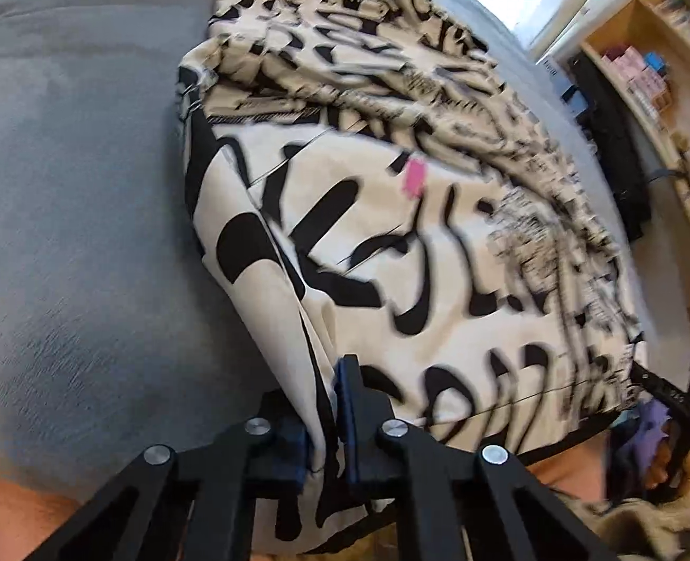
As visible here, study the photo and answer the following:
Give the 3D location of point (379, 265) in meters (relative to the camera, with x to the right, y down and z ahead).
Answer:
(0.020, -0.008, 0.189)

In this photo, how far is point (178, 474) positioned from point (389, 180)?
0.688 feet

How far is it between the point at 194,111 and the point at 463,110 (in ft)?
1.014

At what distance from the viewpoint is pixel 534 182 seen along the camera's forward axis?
1.180 ft

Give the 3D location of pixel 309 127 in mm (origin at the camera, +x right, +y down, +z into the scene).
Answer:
(-23, -106, 206)

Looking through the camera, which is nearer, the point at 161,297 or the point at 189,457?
the point at 189,457

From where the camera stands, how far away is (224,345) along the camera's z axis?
0.148 m

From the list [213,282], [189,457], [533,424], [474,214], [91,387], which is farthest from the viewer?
[474,214]

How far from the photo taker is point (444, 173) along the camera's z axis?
25.2cm

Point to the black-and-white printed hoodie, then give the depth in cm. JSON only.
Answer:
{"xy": [427, 253], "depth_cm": 20.8}

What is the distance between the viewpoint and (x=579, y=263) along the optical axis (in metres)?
0.296

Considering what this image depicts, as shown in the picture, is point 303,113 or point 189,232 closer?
point 189,232

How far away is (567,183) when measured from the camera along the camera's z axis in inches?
18.01

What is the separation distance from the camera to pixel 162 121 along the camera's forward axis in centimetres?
17.1

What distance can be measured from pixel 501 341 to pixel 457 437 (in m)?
0.077

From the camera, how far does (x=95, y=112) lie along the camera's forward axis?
0.149m

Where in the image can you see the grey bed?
(30, 188)

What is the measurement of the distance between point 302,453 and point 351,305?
0.331 ft

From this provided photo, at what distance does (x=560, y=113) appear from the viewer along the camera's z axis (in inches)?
28.44
